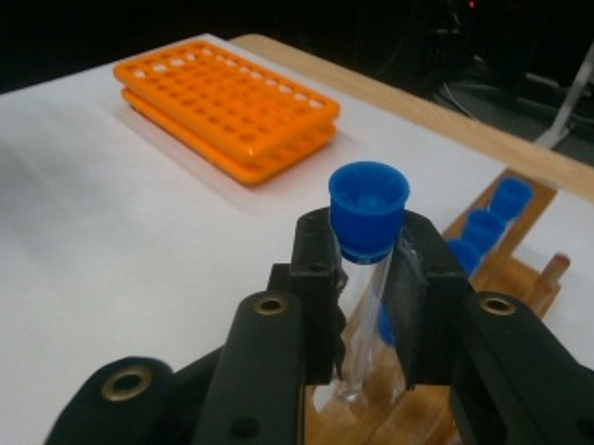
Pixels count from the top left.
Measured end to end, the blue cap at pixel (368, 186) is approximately 1.9 centimeters.
